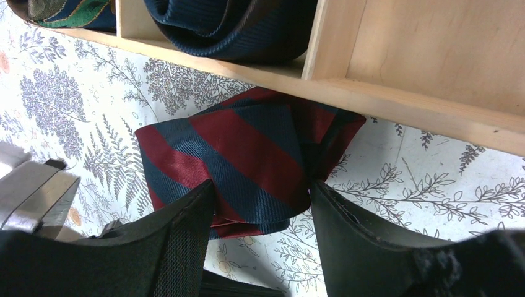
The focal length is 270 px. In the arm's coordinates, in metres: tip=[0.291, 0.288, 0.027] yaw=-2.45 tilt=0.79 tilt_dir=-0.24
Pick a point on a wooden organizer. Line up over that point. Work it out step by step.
Wooden organizer: at (412, 62)
Going straight down, the gripper lands at: (263, 184)
Gap right in the image ≈ 0.066 m
Gap up in the image ≈ 0.064 m
Image right, in the arm's axes = (cos(yaw), sin(yaw)) = (cos(-2.45), sin(-2.45)) = (-0.770, -0.638)
Image up, in the arm's axes = (-sin(yaw), cos(yaw)) = (0.638, -0.770)
Move = gap right × image right + gap up × image up = 0.066 × (-0.770, -0.638) + 0.064 × (0.638, -0.770) = (-0.010, -0.091) m
New position = tip + move = (0.291, 0.288) + (-0.010, -0.091) = (0.281, 0.197) m
Distance to move = √((-0.010)² + (-0.091)²) = 0.092 m
Already lined up (within 0.02 m)? 0.092 ≥ 0.02, so no
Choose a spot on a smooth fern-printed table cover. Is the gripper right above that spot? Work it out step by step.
Smooth fern-printed table cover: at (84, 91)
Going straight down, the gripper lands at: (263, 184)
Gap right in the image ≈ -0.218 m
Gap up in the image ≈ 0.048 m
Image right, in the arm's axes = (cos(yaw), sin(yaw)) = (cos(-2.45), sin(-2.45)) = (-0.770, -0.638)
Image up, in the arm's axes = (-sin(yaw), cos(yaw)) = (0.638, -0.770)
Move = gap right × image right + gap up × image up = -0.218 × (-0.770, -0.638) + 0.048 × (0.638, -0.770) = (0.198, 0.102) m
New position = tip + move = (0.291, 0.288) + (0.198, 0.102) = (0.489, 0.390) m
Distance to move = √(0.198² + 0.102²) = 0.223 m
Lined up (within 0.02 m)? 0.223 ≥ 0.02, so no
